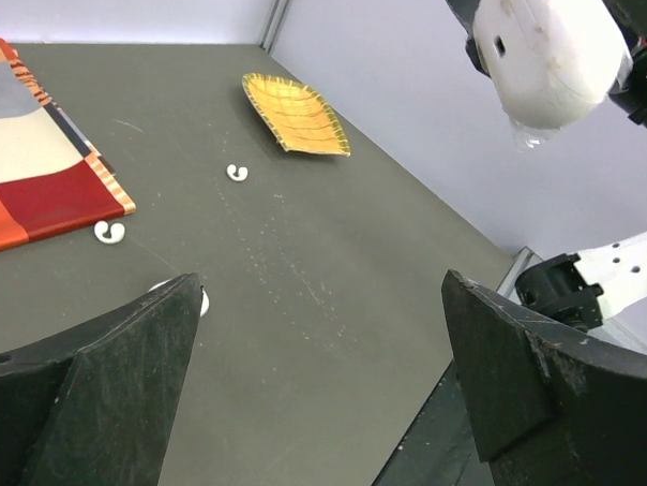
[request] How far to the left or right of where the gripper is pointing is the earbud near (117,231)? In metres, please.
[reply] Left 0.204m.
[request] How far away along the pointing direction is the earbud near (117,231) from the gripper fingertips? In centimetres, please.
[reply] 18.5cm.
